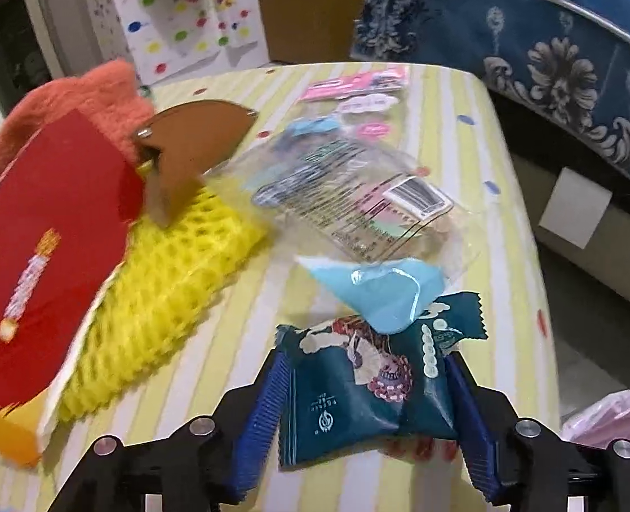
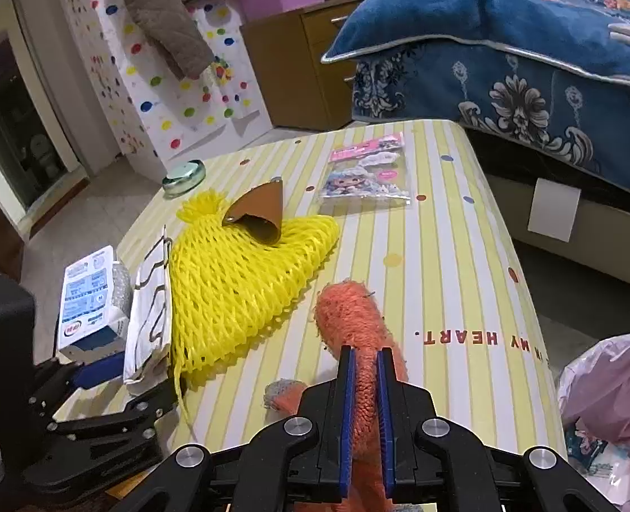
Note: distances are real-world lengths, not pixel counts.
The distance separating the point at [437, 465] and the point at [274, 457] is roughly 36mm.
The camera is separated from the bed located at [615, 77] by 264mm.
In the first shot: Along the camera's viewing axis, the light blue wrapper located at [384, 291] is 119mm out.
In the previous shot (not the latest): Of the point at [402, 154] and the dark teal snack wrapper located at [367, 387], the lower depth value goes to the dark teal snack wrapper located at [367, 387].
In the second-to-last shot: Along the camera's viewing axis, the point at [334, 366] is 115mm out.
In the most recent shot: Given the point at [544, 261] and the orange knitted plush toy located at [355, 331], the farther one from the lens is the point at [544, 261].
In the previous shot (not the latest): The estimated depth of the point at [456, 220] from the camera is 173mm.
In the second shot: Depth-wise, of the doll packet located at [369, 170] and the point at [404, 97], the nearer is the doll packet located at [369, 170].
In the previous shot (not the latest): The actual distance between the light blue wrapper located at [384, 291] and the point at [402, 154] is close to 123mm.
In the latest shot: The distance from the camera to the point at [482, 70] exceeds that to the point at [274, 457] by 356mm.
